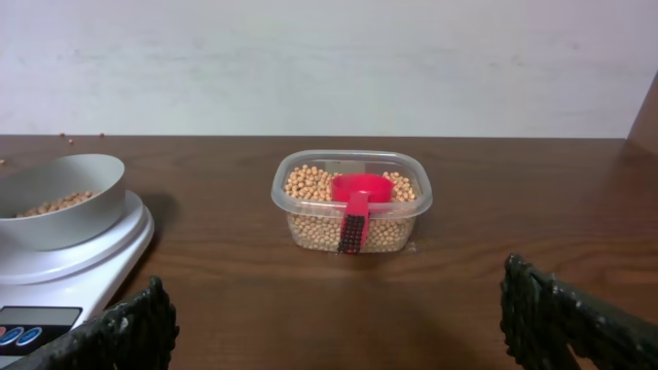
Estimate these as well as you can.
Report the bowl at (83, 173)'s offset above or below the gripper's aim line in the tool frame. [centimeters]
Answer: The TCP, moving up or down in the gripper's frame to center on the bowl at (83, 173), needs to go 7.0 centimeters down.
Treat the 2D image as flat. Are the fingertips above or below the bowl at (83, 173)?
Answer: In the 2D image, the fingertips are below the bowl at (83, 173).
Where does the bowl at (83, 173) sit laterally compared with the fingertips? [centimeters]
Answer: Taken left-right from the claw, the bowl at (83, 173) is located 27.0 centimeters left.
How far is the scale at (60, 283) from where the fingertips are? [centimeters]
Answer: The scale at (60, 283) sits 30.6 centimeters from the gripper's fingertips.
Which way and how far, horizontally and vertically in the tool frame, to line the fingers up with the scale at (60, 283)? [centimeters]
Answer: Aligning the claw with the scale at (60, 283) in the end effector's frame takes 23.3 centimeters left and 12.7 centimeters down.
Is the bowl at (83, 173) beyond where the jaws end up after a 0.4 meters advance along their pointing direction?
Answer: no
